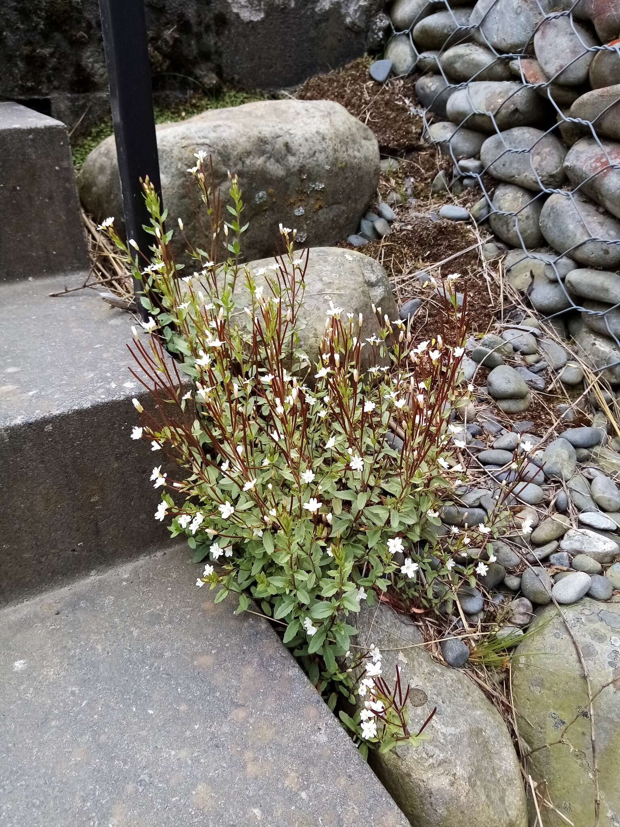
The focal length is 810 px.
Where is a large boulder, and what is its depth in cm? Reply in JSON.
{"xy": [267, 164], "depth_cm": 112.4}
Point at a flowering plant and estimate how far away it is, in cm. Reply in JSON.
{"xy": [296, 442], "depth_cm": 79.4}
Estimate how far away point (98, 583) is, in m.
0.841
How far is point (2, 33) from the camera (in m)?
1.111
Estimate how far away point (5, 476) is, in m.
0.788
